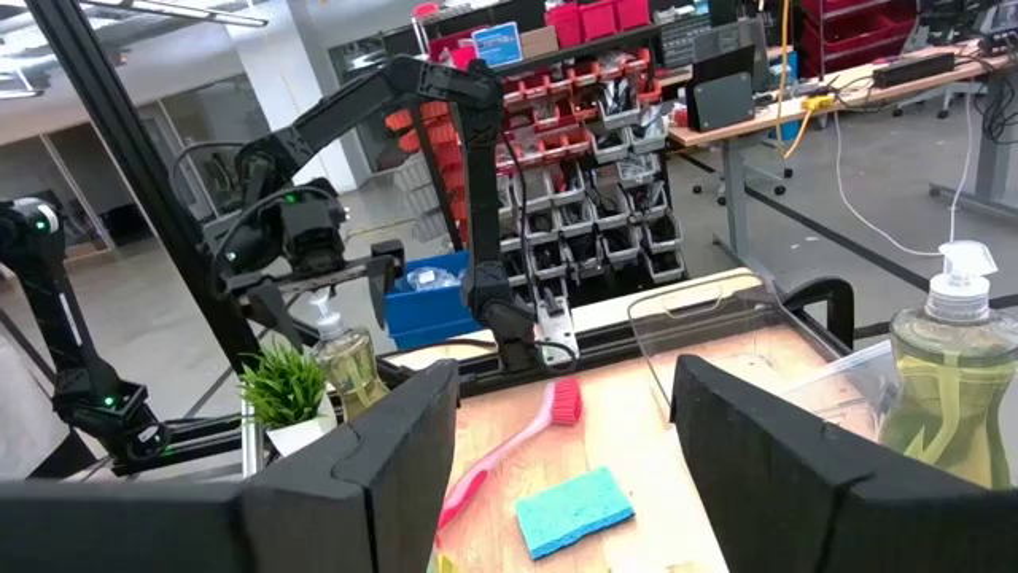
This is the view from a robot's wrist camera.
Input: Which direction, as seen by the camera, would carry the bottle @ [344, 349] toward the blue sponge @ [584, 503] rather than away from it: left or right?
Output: right
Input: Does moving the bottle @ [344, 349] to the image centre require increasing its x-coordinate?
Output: yes
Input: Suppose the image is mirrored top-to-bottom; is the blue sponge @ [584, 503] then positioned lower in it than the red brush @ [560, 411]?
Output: no
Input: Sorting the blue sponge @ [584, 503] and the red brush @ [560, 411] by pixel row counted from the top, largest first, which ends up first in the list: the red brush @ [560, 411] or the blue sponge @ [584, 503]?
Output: the blue sponge
